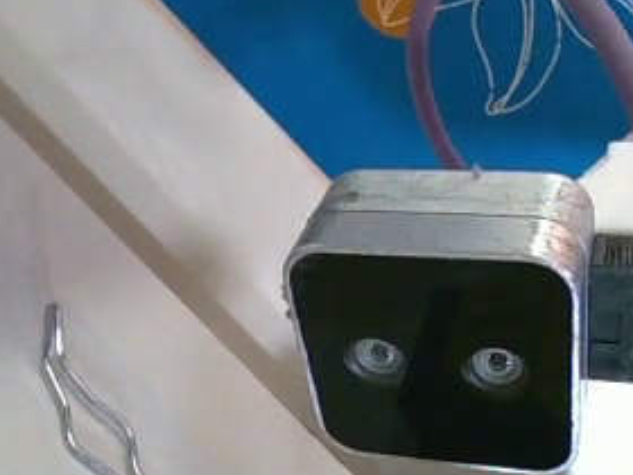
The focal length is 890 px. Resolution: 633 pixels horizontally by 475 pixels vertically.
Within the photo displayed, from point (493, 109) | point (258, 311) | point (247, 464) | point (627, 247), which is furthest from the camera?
point (258, 311)

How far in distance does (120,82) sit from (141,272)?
0.554ft

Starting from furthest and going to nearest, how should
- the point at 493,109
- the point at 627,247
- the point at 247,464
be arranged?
the point at 493,109 → the point at 247,464 → the point at 627,247

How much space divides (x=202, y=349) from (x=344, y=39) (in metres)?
0.255

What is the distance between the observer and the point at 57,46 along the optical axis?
74.3 cm

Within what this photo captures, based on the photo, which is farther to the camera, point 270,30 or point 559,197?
point 270,30

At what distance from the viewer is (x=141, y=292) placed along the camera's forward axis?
0.635 m

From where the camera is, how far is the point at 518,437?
13.6 centimetres

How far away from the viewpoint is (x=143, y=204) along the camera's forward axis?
748 mm

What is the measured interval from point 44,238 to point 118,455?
17.9 cm

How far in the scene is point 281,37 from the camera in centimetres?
70.2

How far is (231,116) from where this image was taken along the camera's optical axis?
2.362 feet

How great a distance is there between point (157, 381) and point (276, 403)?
119 millimetres

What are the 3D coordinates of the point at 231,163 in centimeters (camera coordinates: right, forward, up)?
(-6.6, 72.6, 5.7)

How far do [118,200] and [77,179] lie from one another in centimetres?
3.7

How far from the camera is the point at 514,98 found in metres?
0.664

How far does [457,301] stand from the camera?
0.126 m

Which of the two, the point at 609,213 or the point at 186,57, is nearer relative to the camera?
the point at 609,213

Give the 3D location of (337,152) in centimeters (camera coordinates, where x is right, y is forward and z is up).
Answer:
(1.8, 70.4, 6.4)

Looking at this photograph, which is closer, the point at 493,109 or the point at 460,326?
the point at 460,326

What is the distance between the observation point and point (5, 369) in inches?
18.66

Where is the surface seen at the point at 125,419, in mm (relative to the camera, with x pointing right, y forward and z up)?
(-110, 513, -105)
